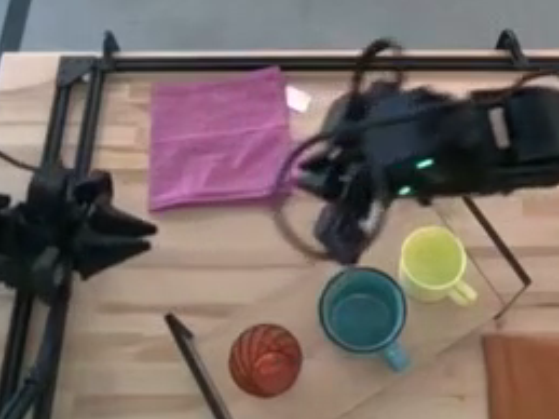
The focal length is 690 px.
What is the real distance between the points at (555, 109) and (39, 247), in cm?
54.4
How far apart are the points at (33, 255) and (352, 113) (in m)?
0.404
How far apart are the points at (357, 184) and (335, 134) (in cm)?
7.9
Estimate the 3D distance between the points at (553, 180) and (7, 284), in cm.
72.4
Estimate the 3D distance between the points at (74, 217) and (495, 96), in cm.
48.7
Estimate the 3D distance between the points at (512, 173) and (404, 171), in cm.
9.8
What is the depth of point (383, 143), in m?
0.517
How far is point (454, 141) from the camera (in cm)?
51.3
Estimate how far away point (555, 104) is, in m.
0.537
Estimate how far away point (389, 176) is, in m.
0.599
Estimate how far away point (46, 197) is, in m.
0.707
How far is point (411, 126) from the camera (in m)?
0.507
